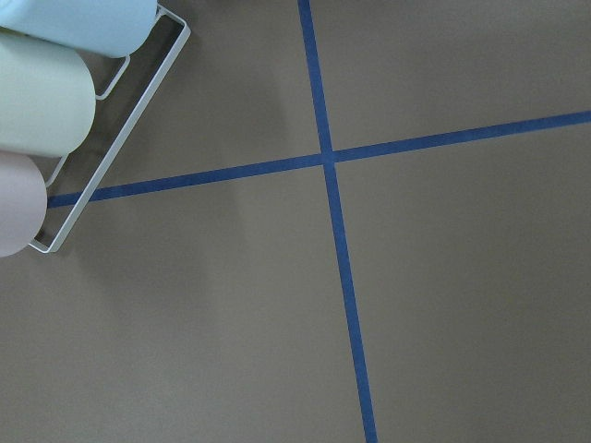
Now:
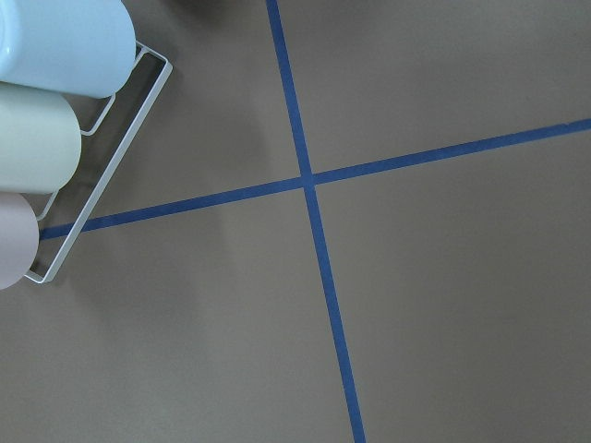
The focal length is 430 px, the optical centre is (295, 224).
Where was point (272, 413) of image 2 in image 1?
[281, 397]
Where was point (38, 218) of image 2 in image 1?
[46, 184]
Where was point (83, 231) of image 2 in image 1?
[91, 200]
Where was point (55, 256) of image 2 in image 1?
[62, 225]
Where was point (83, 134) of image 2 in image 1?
[96, 96]
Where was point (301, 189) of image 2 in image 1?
[320, 167]
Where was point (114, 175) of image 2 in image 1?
[126, 144]
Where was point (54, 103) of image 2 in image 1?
[67, 59]
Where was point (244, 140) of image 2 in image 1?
[263, 113]
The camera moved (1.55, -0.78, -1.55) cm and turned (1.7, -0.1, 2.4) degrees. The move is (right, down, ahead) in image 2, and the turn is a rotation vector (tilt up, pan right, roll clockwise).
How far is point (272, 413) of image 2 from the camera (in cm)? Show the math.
In image 1: (281, 397)
Lens distortion: small
Without the rotation = (281, 397) rotated by (-1.7, 0.1, -2.4) degrees = (289, 412)
Disparity in x = 289 − 272 = 17 px
Pixels from centre = 289 − 295 = -6 px
Depth = (focal length × move right − pixels from centre × move ahead) ÷ disparity = (430 × 1.55 − (-6) × (-1.55)) ÷ 17 = (666.5 − 9.3) ÷ 17 = 657.2 ÷ 17 = 38.7 cm
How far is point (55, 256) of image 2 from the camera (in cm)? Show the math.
In image 1: (62, 225)
Lens distortion: small
Without the rotation = (62, 225) rotated by (-1.7, 0.1, -2.4) degrees = (63, 247)
Disparity in y = 247 − 256 = -9 px, too small to triangulate
Depth ≈ 38.7 cm
